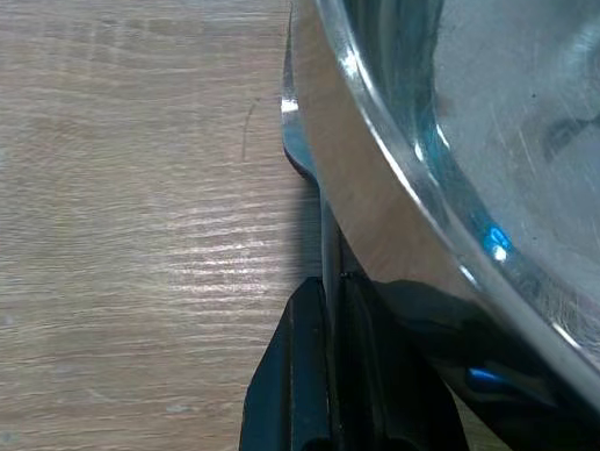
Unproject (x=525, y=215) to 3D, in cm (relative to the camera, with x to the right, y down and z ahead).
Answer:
(4.6, -0.2, 9.8)

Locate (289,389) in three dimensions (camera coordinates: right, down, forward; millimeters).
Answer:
(-2, 25, 70)

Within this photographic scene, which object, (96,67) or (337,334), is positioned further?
(96,67)

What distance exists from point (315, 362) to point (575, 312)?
5.3 cm

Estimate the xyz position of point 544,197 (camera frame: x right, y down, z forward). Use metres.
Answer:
(0.051, -0.006, 0.100)

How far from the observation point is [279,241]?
112 millimetres

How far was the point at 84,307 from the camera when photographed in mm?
104

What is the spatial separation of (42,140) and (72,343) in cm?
5.3

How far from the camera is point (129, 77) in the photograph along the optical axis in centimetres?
12.5

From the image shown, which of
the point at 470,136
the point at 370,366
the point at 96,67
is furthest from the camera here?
the point at 96,67

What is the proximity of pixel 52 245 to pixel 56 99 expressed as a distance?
0.04m

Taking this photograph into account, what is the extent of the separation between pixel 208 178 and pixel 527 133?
0.07m

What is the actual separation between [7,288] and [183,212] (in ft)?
0.14

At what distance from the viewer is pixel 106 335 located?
10.2cm

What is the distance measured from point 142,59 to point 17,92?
0.111ft

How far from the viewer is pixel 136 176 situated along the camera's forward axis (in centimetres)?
11.5

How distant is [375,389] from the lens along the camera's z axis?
0.07m

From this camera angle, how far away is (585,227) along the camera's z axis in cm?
9.9

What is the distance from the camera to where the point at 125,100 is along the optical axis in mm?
123

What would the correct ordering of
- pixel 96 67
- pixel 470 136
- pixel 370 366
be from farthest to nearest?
pixel 96 67, pixel 470 136, pixel 370 366

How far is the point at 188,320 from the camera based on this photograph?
0.343ft

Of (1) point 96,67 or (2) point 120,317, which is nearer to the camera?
(2) point 120,317

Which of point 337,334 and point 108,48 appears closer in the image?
point 337,334
